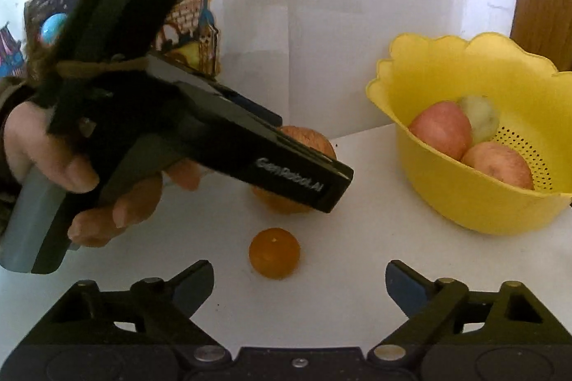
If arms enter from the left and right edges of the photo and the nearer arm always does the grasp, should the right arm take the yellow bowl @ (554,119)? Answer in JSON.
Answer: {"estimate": "yes"}
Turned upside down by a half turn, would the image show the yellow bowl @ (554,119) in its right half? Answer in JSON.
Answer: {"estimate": "no"}
